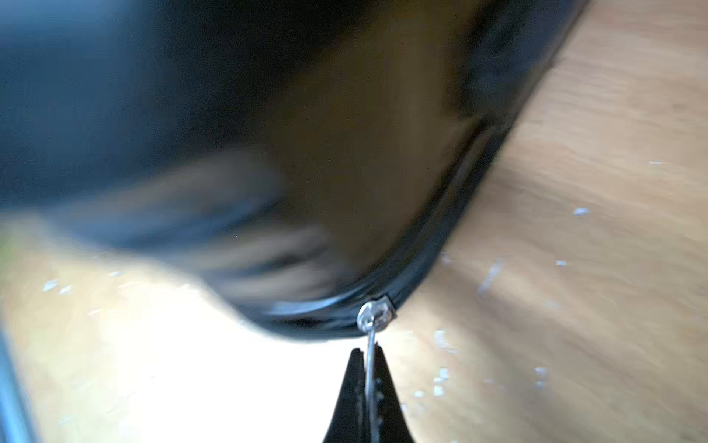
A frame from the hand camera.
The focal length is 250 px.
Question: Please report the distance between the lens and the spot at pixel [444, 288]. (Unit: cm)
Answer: 19.0 centimetres.

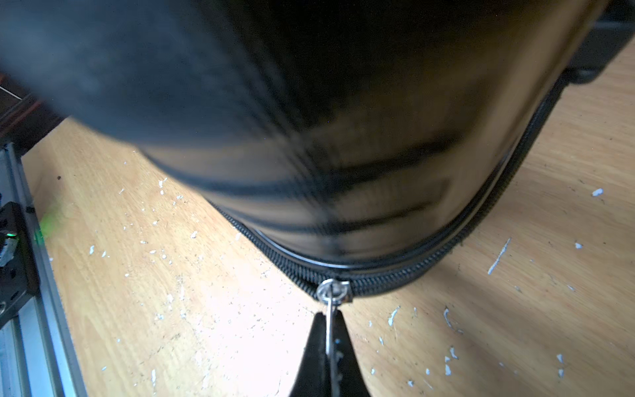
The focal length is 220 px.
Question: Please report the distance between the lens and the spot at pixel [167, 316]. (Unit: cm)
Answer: 21.8 centimetres.

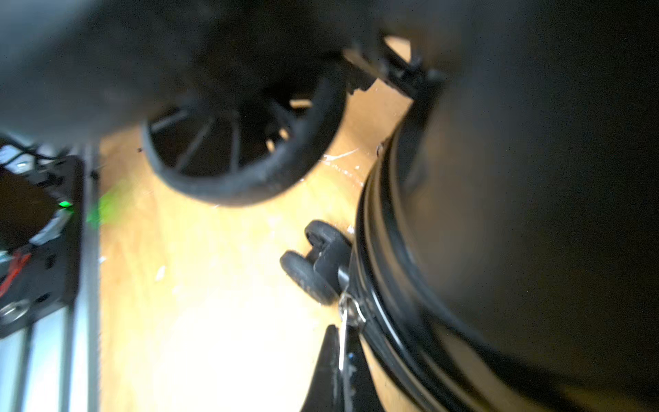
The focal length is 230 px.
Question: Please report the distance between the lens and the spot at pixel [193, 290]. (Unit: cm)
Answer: 20.5 centimetres.

